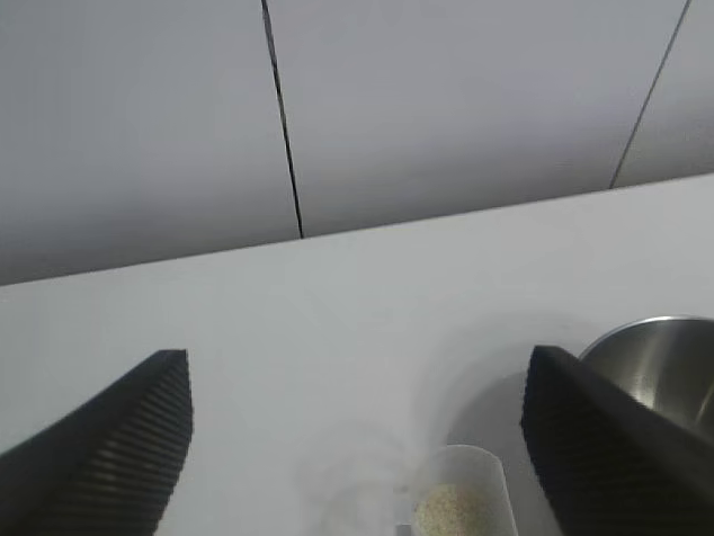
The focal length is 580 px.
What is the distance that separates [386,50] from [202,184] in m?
0.232

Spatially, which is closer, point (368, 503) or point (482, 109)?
point (368, 503)

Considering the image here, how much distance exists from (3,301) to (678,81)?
68.8 cm

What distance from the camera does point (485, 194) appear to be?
0.689m

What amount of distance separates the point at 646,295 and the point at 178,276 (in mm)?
424

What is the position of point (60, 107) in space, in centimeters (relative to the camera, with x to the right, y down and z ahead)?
(-25.7, -13.9, 50.8)

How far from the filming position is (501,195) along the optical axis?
27.37 inches

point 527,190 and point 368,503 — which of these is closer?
point 368,503

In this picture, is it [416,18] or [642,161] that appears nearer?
[416,18]

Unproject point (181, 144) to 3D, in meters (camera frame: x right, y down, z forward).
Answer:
(-0.168, -0.119, 0.559)

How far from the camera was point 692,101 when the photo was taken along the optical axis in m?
0.628

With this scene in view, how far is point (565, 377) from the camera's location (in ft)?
0.337

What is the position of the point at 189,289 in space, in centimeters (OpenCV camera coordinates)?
(-15.1, 2.0, 52.8)

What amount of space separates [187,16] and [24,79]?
0.147 metres

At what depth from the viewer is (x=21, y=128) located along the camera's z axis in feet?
1.700

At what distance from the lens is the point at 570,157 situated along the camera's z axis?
664 mm

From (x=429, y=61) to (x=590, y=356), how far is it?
11.78 inches

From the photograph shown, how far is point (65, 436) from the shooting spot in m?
0.086

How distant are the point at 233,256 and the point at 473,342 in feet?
0.767

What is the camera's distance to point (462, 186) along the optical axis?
2.201 ft

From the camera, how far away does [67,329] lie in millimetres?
506
